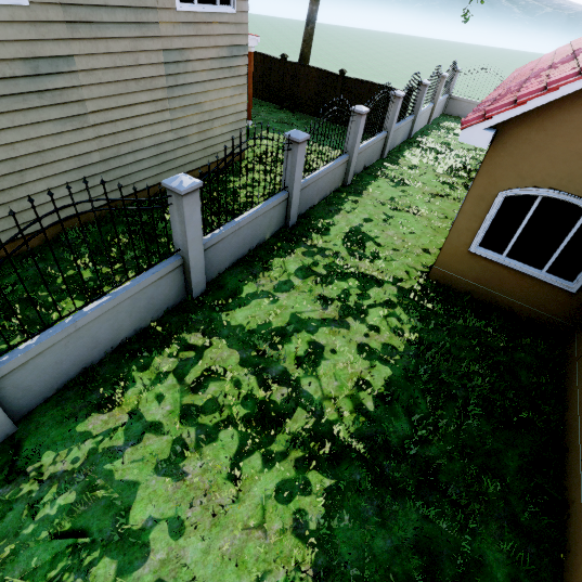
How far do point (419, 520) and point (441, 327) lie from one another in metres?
3.52

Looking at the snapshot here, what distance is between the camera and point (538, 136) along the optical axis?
17.5 ft

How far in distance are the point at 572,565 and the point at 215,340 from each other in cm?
548

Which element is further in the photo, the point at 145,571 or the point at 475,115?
the point at 475,115

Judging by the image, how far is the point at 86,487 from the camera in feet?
14.4

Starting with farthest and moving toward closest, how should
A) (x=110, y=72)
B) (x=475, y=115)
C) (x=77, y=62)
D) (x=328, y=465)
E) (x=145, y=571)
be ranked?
1. (x=110, y=72)
2. (x=77, y=62)
3. (x=475, y=115)
4. (x=328, y=465)
5. (x=145, y=571)

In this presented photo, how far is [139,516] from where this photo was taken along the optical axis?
421cm

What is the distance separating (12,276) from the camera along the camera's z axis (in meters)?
6.71

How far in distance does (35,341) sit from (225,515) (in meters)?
3.18

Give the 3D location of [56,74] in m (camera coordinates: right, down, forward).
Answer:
(-4.20, -3.91, 6.19)

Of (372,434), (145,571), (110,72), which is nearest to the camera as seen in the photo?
(145,571)

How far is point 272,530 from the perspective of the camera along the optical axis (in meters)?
4.21

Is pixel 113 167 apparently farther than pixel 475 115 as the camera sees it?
Yes

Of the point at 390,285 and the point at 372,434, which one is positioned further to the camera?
the point at 390,285

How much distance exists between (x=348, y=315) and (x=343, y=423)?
87.1 inches

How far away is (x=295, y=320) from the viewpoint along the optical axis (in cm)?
661

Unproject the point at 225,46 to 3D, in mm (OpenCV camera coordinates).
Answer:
(-1709, -6505, 8876)

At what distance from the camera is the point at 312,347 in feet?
20.3

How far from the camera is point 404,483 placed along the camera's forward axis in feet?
15.4

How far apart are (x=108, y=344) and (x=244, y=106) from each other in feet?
27.2

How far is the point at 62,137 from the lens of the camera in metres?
6.76

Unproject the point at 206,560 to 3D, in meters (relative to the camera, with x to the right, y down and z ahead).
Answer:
(-0.90, 2.89, 3.97)

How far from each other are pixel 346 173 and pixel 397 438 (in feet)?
26.9
